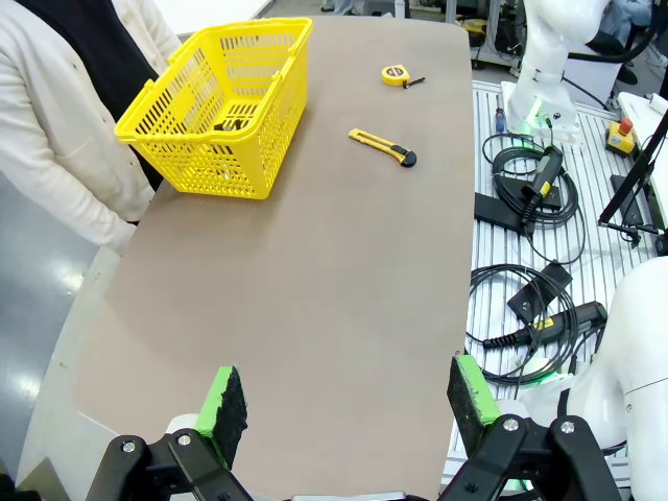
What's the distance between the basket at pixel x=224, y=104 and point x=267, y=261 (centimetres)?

42.2 centimetres

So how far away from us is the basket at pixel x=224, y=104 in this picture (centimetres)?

78.3 centimetres

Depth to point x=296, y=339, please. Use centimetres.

52.1 centimetres

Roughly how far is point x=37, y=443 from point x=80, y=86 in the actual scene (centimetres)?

172.1 centimetres

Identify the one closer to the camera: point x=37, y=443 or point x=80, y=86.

point x=80, y=86

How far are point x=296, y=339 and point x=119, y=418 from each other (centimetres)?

31.0 centimetres

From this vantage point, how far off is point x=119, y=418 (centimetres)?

47.7 centimetres

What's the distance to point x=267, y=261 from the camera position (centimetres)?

58.9 centimetres

